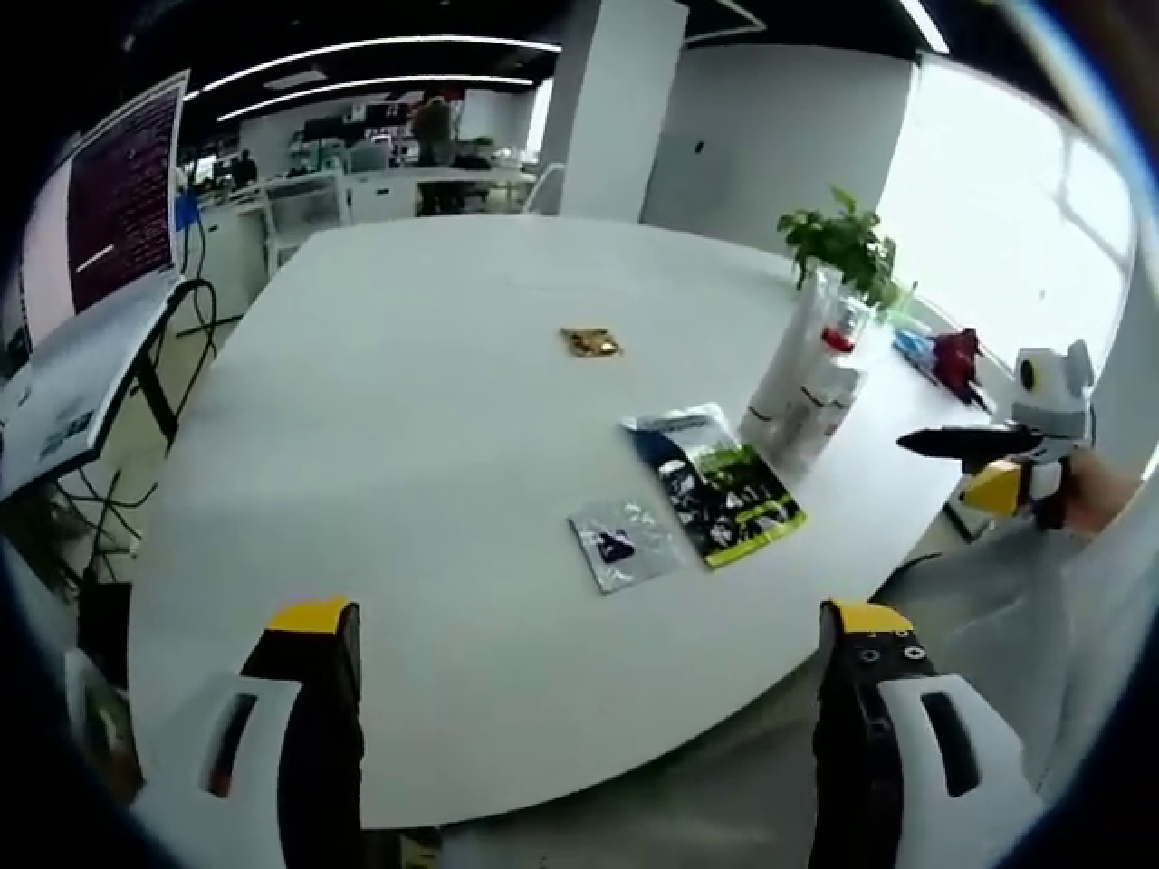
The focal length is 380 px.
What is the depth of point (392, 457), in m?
0.27
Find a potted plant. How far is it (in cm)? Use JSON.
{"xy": [842, 243], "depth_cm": 74.1}
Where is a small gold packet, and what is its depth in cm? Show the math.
Pixel: (585, 343)
Opposite edges: (565, 342), (617, 344)
Size in pixels = √((617 - 565)² + (344 - 342)²) = 52 px
True size ≈ 6.4 cm
Depth = focal length × true size / size in pixels = 380 × 6.4 / 52 = 46.8 cm
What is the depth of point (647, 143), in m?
2.33
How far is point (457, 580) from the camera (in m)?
0.21
